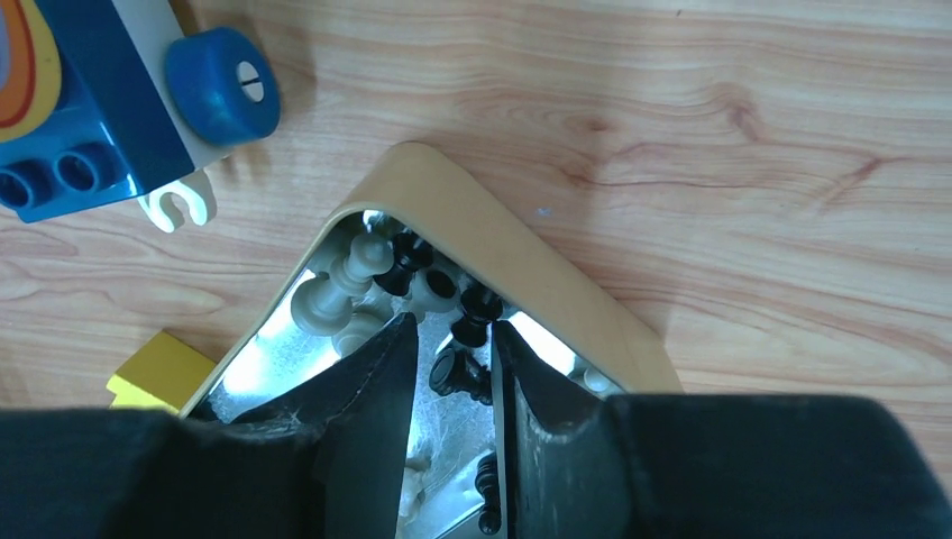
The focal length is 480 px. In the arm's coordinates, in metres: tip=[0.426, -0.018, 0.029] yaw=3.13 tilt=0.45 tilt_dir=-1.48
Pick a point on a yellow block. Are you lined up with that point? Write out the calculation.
Yellow block: at (166, 370)
Spot straight below the gripper: (452, 322)
Error right in the picture ≈ -0.099 m
Error up in the picture ≈ -0.022 m
Picture right, in the arm's axes = (cos(yaw), sin(yaw)) = (cos(3.13), sin(3.13)) = (-1.000, 0.012)
Picture up, in the arm's axes = (-sin(yaw), cos(yaw)) = (-0.012, -1.000)
Move = error right × picture right + error up × picture up = -0.099 × (-1.000, 0.012) + (-0.022) × (-0.012, -1.000) = (0.099, 0.021) m
New position = tip + move = (0.426, -0.018) + (0.099, 0.021) = (0.525, 0.003) m
Distance to move = √(0.099² + 0.021²) = 0.101 m
Lined up (within 0.02 m)? 0.101 ≥ 0.02, so no
